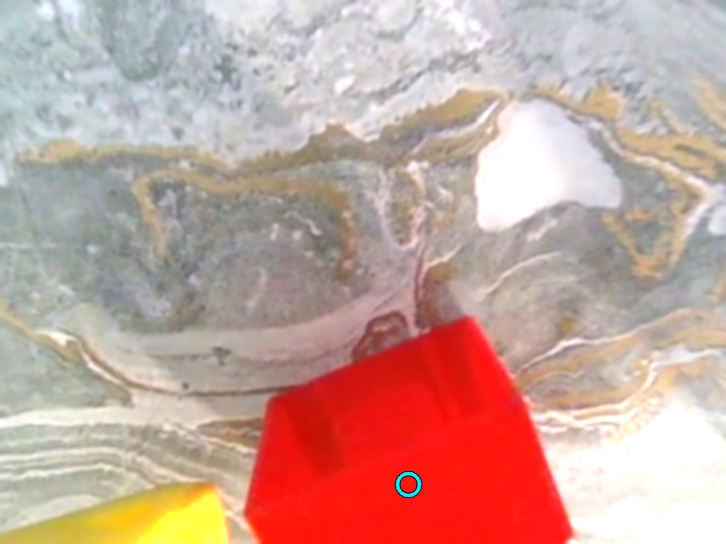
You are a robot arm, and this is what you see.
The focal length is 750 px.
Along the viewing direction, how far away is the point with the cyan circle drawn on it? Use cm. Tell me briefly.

I'd say 8.0 cm.

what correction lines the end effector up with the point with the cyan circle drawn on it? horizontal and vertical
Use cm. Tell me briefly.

I'd say 0.8 cm to the left and 1.4 cm up.

